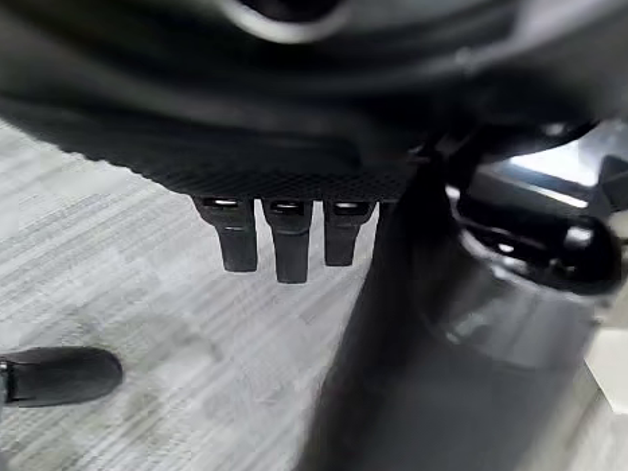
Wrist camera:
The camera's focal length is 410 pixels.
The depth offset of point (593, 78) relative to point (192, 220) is -59.6cm.
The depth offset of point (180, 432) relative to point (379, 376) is 51.9cm.
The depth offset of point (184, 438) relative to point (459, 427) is 52.4cm.
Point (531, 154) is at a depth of 5.9cm.
